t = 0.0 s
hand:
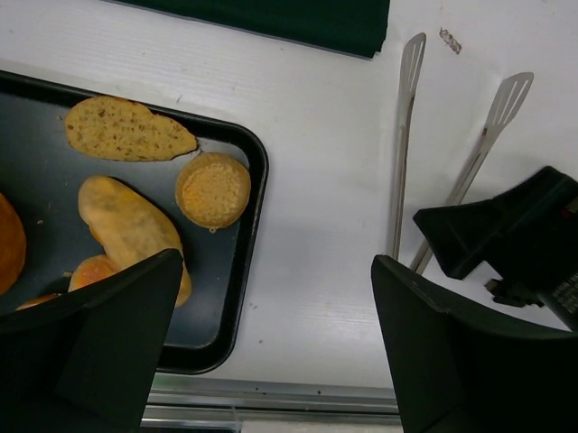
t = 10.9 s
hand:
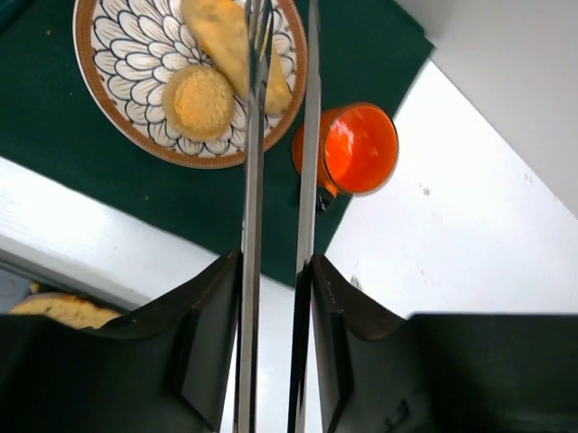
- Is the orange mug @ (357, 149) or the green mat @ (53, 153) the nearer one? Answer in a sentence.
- Between the green mat @ (53, 153) and the orange mug @ (357, 149), the nearer to the camera turns out to be the green mat.
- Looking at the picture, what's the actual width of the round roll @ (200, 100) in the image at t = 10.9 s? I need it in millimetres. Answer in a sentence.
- A grasp on the round roll @ (200, 100) in the image at t = 10.9 s requires a jaw opening of about 65 millimetres.
